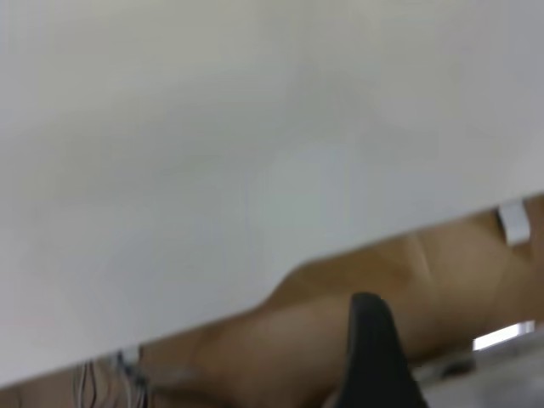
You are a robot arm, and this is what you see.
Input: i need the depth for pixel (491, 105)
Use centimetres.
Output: 48.0 centimeters
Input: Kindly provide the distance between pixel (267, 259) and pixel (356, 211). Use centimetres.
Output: 8.9 centimeters
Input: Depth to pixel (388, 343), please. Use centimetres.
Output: 10.1 centimeters
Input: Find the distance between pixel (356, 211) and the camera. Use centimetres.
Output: 45.3 centimeters
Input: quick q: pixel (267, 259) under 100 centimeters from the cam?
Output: Yes
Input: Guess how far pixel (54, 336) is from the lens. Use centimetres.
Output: 41.2 centimeters
